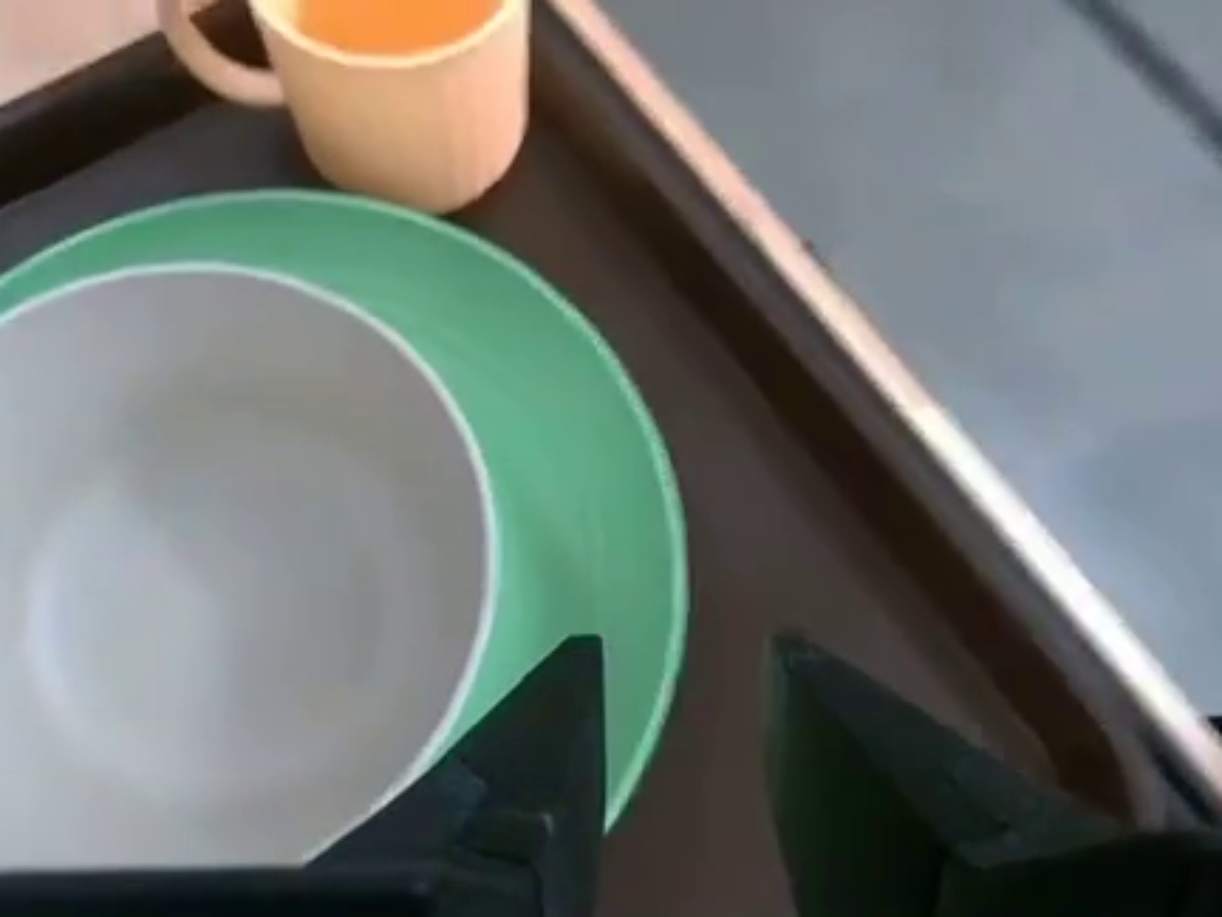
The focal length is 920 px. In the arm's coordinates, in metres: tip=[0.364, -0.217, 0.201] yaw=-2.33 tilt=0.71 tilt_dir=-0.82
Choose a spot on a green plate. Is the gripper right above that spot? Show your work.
Green plate: pixel (527, 366)
Where the gripper would land: (596, 777)
Error right in the image: about -0.023 m
Error up in the image: about 0.129 m
Image right, in the arm's axes = (cos(yaw), sin(yaw)) = (cos(-2.33), sin(-2.33)) = (-0.688, -0.725)
Image up, in the arm's axes = (-sin(yaw), cos(yaw)) = (0.725, -0.688)
Move = error right * image right + error up * image up = -0.023 * (-0.688, -0.725) + 0.129 * (0.725, -0.688) = (0.109, -0.072) m
Goal = tip + move = (0.364, -0.217) + (0.109, -0.072) = (0.473, -0.289) m
Distance to move = sqrt(0.109^2 + (-0.072)^2) = 0.131 m
Lined up (within 0.02 m)? 0.131 >= 0.02, so no
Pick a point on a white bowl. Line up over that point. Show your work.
White bowl: pixel (151, 567)
Where the gripper would land: (596, 777)
Error right in the image: about -0.143 m
Error up in the image: about 0.063 m
Image right, in the arm's axes = (cos(yaw), sin(yaw)) = (cos(-2.33), sin(-2.33)) = (-0.688, -0.725)
Image up, in the arm's axes = (-sin(yaw), cos(yaw)) = (0.725, -0.688)
Move = error right * image right + error up * image up = -0.143 * (-0.688, -0.725) + 0.063 * (0.725, -0.688) = (0.144, 0.060) m
Goal = tip + move = (0.364, -0.217) + (0.144, 0.060) = (0.508, -0.157) m
Distance to move = sqrt(0.144^2 + 0.060^2) = 0.156 m
Lined up to begin with (within 0.02 m)? 0.156 >= 0.02, so no
